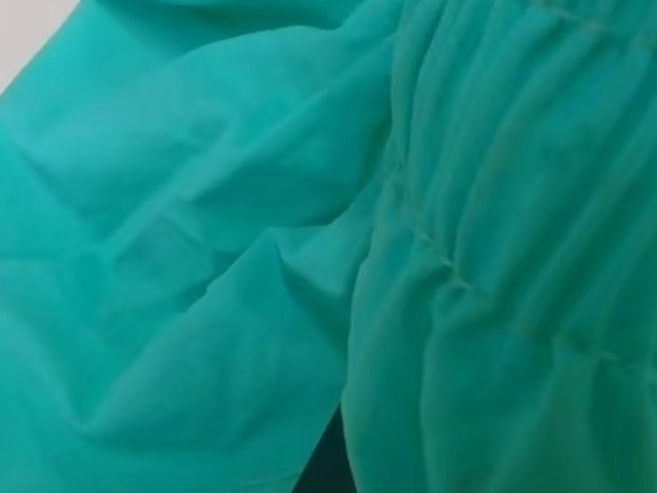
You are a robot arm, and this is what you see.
The additional distance from the camera to the spot at pixel (4, 315), beyond the spot at pixel (456, 67), is seven centimetres.
The spot at pixel (221, 451) is at a depth of eleven centimetres.
Seen from the camera, the spot at pixel (320, 175) lies at a depth of twelve centimetres.
From where the picture was taken, the spot at pixel (530, 39) is about seven centimetres away.
The spot at pixel (163, 416) and the spot at pixel (18, 264) differ in depth, and the closer of them is the spot at pixel (163, 416).
The distance from the spot at pixel (18, 264) to the spot at pixel (221, 451) is six centimetres.
